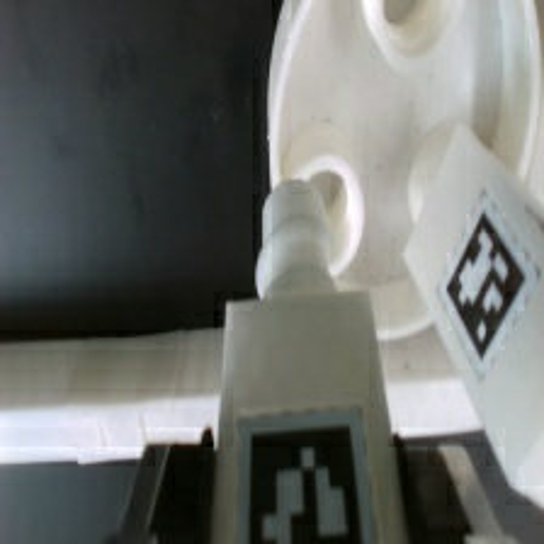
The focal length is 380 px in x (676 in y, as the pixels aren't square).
Q: Depth estimate for the spot at pixel <25, 205>, please.
Options: 0.091 metres | 0.129 metres | 0.181 metres
A: 0.181 metres
Q: The spot at pixel <134, 154> is how far from the camera?
Options: 0.628 metres | 0.332 metres | 1.189 metres | 0.175 metres
A: 0.175 metres
Q: At what distance from the camera does the spot at pixel <71, 263> appear?
Options: 0.346 metres | 0.191 metres
A: 0.191 metres
